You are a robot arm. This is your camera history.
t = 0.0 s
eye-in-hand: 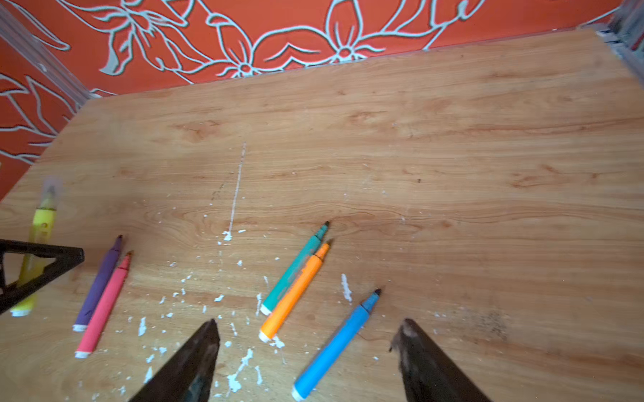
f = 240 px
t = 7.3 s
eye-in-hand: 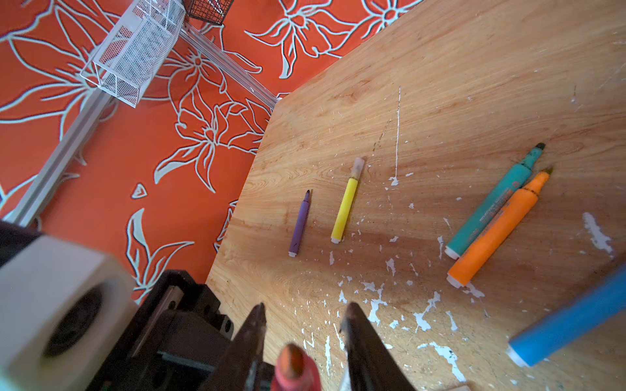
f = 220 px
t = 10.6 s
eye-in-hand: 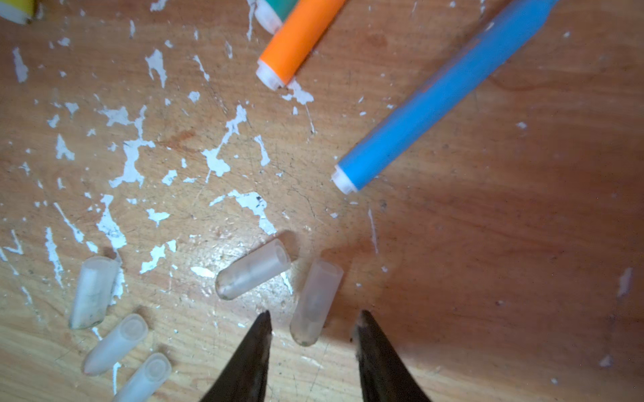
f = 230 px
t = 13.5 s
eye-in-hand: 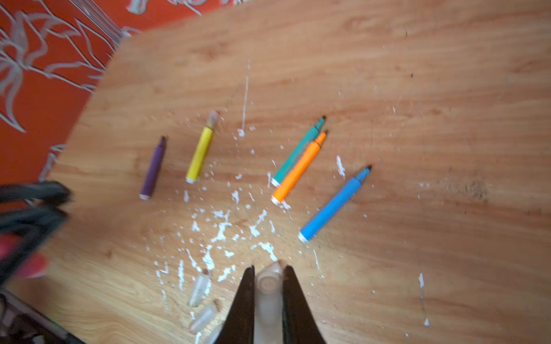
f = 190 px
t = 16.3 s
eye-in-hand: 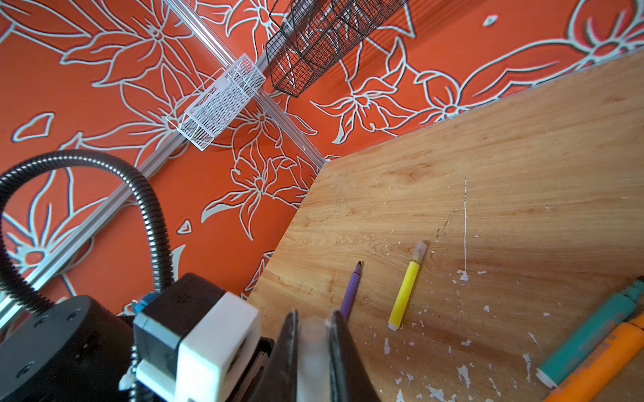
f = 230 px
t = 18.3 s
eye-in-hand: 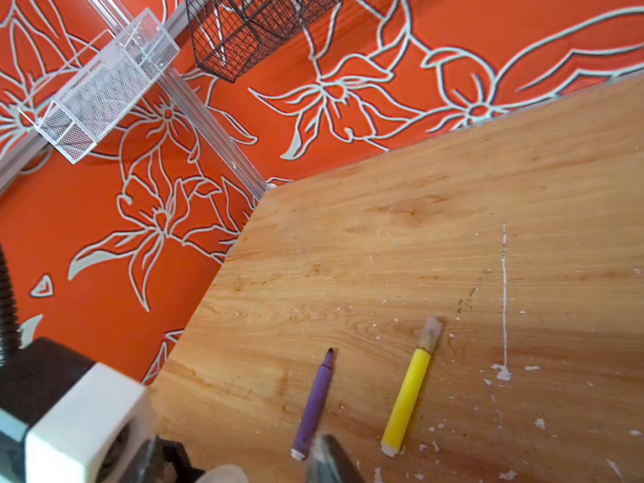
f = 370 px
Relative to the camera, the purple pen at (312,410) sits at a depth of 42.1 cm.
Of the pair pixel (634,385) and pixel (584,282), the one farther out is pixel (584,282).
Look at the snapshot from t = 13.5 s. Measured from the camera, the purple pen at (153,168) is 37.0 cm away.
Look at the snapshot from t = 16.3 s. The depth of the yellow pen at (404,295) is 33.2 cm.
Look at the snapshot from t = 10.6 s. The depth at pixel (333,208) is 11.2 cm.
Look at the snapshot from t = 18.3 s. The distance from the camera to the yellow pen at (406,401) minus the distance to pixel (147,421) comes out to 26.5 cm.
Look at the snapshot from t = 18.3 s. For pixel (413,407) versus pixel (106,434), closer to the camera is pixel (106,434).
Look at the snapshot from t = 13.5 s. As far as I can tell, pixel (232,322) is 6.2 cm from the camera.
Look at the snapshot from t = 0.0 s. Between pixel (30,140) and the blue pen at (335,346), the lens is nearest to the blue pen at (335,346).
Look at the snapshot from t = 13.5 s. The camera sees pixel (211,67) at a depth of 43.8 cm.
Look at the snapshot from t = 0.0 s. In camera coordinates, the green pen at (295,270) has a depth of 28.0 cm.
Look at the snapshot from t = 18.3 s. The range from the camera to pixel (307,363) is 48.7 cm.
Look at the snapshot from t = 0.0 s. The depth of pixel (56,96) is 59.2 cm.
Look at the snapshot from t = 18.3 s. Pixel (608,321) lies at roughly 35.1 cm from the camera.
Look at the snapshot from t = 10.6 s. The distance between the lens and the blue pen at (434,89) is 9.0 cm.
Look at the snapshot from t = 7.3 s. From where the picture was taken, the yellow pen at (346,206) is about 33.9 cm away.
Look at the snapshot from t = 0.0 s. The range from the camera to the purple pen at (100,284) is 31.7 cm.
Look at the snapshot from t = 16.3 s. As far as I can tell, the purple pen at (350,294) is 40.6 cm from the camera.
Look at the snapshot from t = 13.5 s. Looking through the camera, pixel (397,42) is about 30.1 cm away.
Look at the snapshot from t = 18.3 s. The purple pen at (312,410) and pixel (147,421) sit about 33.7 cm from each other.
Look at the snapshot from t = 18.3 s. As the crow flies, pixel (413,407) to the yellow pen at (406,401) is 0.8 cm.
